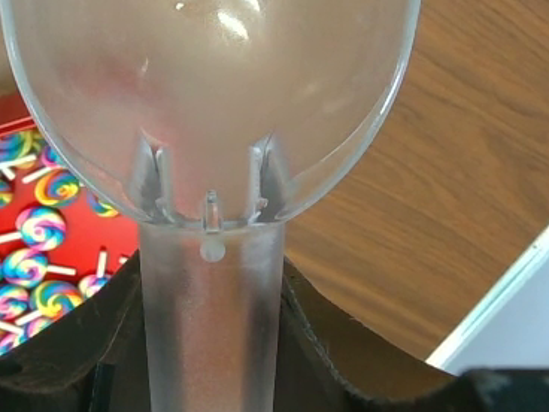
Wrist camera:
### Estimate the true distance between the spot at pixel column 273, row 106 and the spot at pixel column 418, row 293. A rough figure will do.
34 cm.

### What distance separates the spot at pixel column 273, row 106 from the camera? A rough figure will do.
9 cm.

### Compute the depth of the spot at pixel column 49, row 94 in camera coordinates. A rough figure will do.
8 cm.

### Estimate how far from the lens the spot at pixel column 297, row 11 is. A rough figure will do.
8 cm.

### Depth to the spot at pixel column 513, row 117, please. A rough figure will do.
37 cm.

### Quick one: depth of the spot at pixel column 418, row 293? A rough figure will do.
41 cm.

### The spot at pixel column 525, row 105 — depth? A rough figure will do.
36 cm.

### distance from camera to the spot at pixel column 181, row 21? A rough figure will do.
8 cm.

